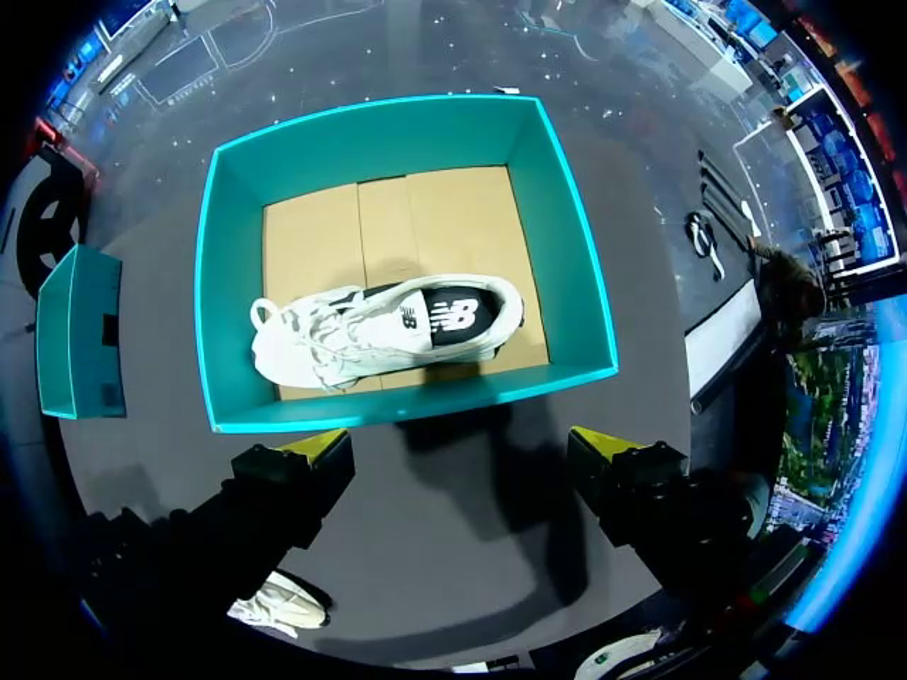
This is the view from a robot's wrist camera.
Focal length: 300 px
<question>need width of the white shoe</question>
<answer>7.6 cm</answer>
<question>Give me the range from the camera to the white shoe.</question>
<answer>26.1 cm</answer>
